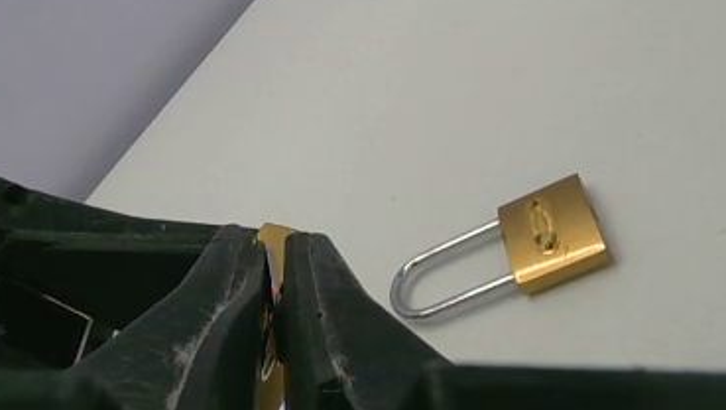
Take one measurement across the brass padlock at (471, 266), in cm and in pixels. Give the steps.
Real size ≈ 11.5 cm
Edge pixels: (391, 299), (594, 218)
Size in pixels = √((594 - 391)² + (299 - 218)²) = 219 px
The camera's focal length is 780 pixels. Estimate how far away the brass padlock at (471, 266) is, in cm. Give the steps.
Depth = focal length · real size / size in pixels = 780 · 11.5 / 219 = 41.0 cm
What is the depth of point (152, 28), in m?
0.876
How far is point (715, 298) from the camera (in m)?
0.315
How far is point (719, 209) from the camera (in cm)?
34.3
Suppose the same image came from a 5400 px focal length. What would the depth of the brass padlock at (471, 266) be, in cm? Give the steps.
Depth = focal length · real size / size in pixels = 5400 · 11.5 / 219 = 283.6 cm
